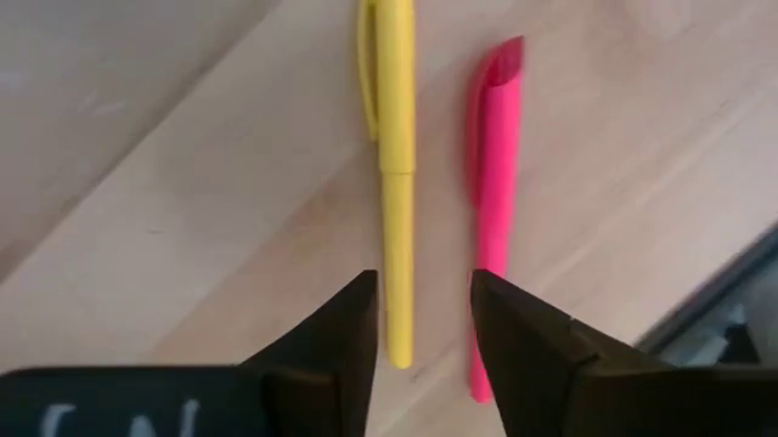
On the horizontal axis of the image, the gripper is positioned relative to the yellow marker @ (392, 182) on the right.
Gripper direction (vertical, image) to get away from the pink marker @ (497, 208): down.
The sideways direction that takes the gripper away from the pink marker @ (497, 208) is left.
